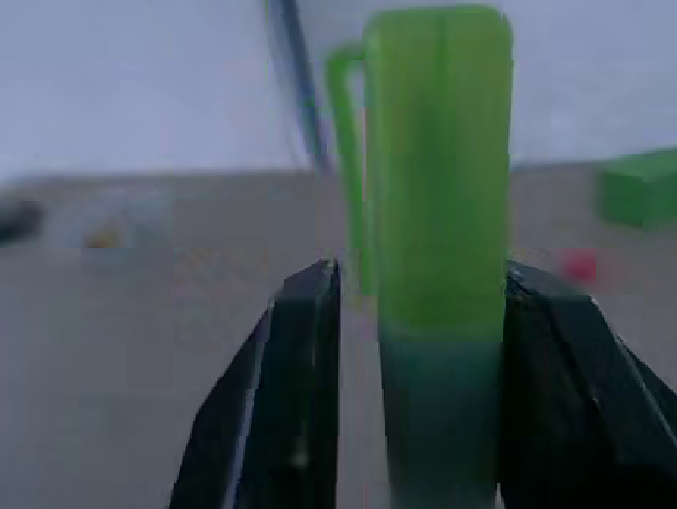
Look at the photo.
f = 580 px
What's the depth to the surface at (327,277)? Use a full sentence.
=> The distance between the lens and the surface at (327,277) is 0.081m.
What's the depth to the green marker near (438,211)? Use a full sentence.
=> The distance between the lens and the green marker near (438,211) is 0.072m.
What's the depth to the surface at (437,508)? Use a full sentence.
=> The distance between the lens and the surface at (437,508) is 0.085m.
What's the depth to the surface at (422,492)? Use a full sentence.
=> The distance between the lens and the surface at (422,492) is 0.084m.
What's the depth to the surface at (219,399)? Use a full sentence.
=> The distance between the lens and the surface at (219,399) is 0.066m.
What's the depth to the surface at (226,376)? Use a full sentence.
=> The distance between the lens and the surface at (226,376) is 0.068m.
